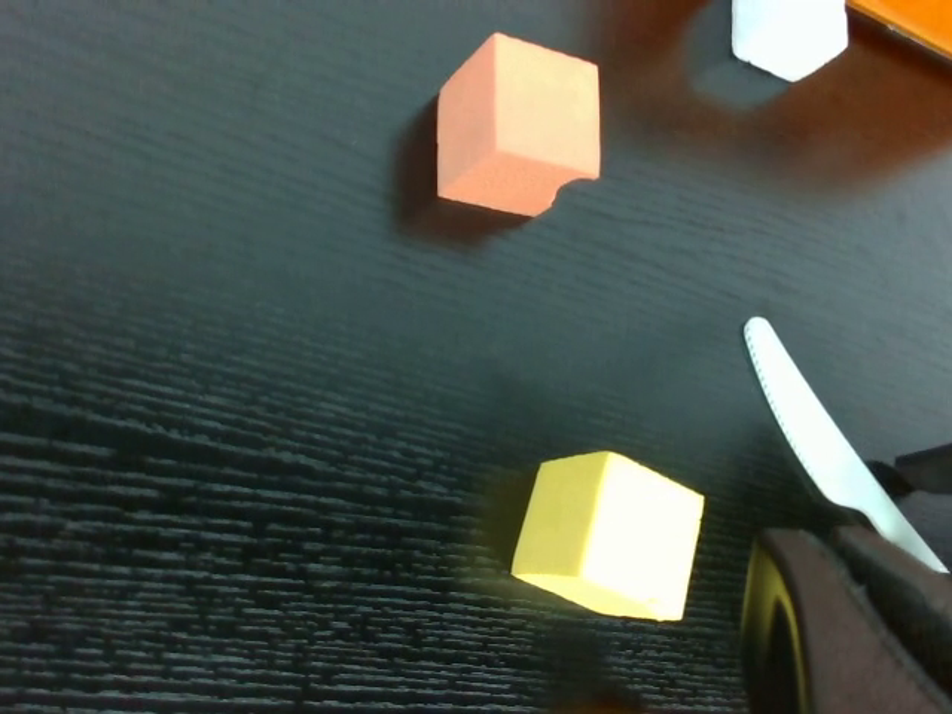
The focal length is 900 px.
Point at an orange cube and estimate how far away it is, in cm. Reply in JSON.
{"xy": [516, 112], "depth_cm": 26.0}
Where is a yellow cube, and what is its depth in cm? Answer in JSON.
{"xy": [610, 527], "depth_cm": 25.0}
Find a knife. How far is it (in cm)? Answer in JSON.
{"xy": [830, 461], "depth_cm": 34.4}
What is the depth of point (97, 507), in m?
0.218
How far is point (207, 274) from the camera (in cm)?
24.4
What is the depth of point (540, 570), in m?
0.258
